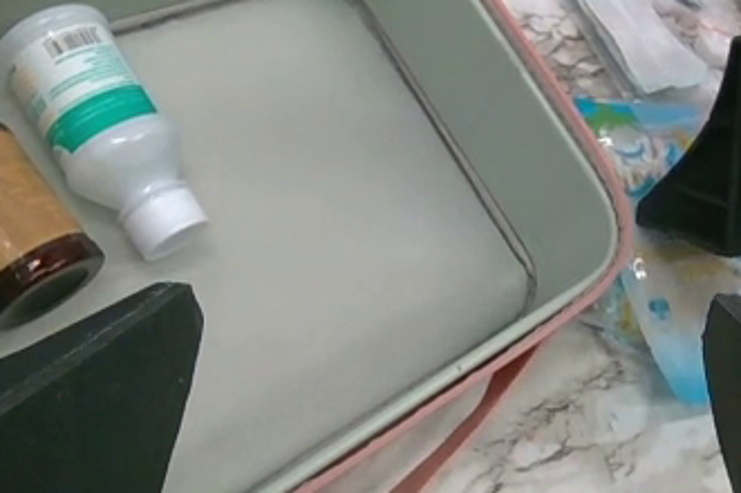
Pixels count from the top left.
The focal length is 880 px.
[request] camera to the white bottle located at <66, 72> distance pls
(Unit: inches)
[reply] 12.9 inches
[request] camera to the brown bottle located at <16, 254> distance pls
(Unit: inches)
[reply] 11.6 inches
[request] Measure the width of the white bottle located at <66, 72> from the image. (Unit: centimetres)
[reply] 4.1 centimetres
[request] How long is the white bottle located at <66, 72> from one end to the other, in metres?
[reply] 0.103 metres
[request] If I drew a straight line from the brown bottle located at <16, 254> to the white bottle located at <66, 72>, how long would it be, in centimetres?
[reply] 7.4 centimetres
